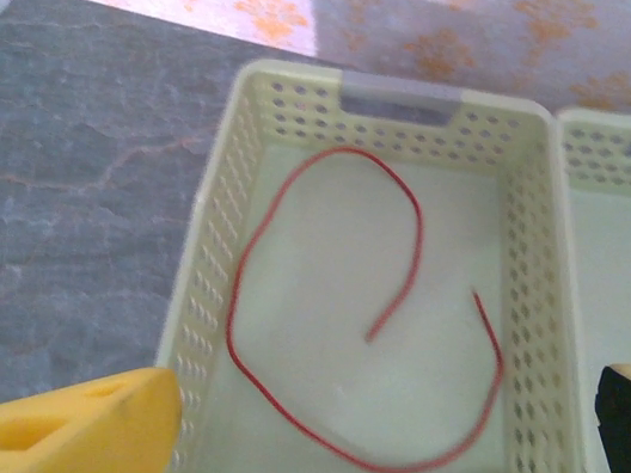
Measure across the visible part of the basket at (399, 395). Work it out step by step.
Real size ~ 21.1 cm
Edges: (176, 281), (568, 283)
Size in the image = sqrt((568 - 176)**2 + (283 - 281)**2) = 392 px
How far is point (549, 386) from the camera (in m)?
0.262
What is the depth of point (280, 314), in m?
0.314
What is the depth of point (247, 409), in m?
0.288
